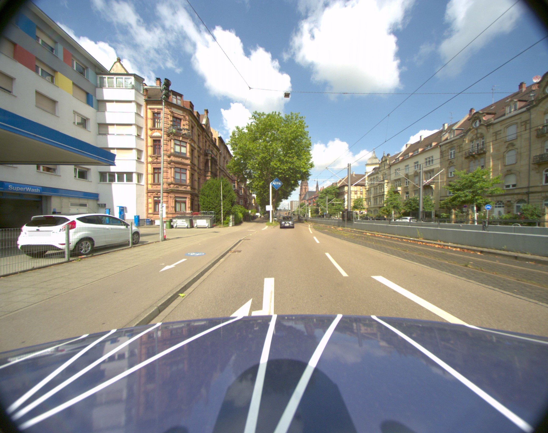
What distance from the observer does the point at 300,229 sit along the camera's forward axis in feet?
68.2

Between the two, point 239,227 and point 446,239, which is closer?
point 446,239

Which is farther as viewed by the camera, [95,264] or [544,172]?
[544,172]

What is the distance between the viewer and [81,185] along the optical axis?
2058cm

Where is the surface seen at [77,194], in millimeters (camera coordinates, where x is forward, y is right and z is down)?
(20080, -20659, -2544)

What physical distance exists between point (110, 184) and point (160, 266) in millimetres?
23560

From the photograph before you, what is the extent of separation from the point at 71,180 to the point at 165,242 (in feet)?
59.9

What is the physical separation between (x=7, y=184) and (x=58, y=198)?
3840 millimetres

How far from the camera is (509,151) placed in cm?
2864

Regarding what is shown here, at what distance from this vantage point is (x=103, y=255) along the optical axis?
7.12 metres

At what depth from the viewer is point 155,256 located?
7.41 meters

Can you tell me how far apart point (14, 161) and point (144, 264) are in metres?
11.2

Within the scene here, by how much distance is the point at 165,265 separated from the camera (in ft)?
20.0

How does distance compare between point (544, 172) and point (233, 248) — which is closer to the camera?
point (233, 248)

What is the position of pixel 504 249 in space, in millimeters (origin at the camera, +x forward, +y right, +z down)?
(6909, 8232, 1098)

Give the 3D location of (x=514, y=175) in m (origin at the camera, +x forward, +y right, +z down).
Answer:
(27.91, 34.78, -6.21)

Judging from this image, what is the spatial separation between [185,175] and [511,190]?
4626 cm

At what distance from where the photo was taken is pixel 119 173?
74.9ft

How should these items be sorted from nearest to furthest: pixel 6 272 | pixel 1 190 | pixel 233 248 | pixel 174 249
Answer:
pixel 6 272 < pixel 174 249 < pixel 233 248 < pixel 1 190

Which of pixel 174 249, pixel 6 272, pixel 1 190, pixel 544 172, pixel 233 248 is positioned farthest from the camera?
pixel 544 172

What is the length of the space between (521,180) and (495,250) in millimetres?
33723

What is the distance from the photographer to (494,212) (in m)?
30.4

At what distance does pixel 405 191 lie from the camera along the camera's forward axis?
165 ft
